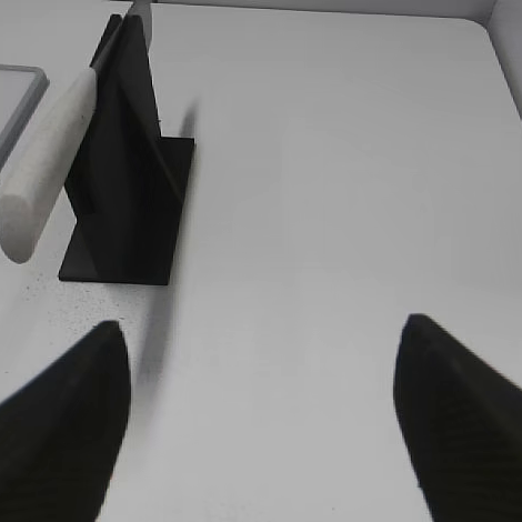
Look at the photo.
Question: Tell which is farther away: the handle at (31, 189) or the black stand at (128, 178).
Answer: the black stand

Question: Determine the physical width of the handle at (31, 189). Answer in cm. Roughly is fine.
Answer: 2 cm

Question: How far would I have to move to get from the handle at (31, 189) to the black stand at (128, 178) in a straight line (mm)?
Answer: 133 mm

